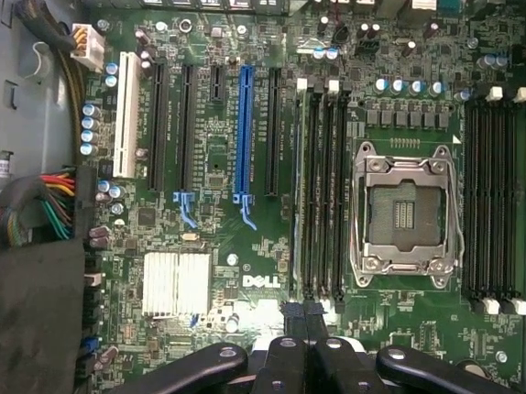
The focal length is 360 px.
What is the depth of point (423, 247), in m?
0.257
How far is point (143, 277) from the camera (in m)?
0.256
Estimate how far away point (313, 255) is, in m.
0.257
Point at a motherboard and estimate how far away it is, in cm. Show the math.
Pixel: (284, 159)
Opposite edges: (98, 201), (524, 196)
Span in the image = √((524 - 98)² + (201 - 196)²) = 426 px
Actual span ≈ 30.6 cm
Distance = focal length · actual span / span in the image = 360 · 30.6 / 426 = 25.9 cm
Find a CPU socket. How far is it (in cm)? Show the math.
Pixel: (405, 225)
Opposite edges: (404, 274), (405, 157)
Span in the image = √((405 - 404)² + (274 - 157)²) = 117 px
Actual span ≈ 8.3 cm
Distance = focal length · actual span / span in the image = 360 · 8.3 / 117 = 25.5 cm
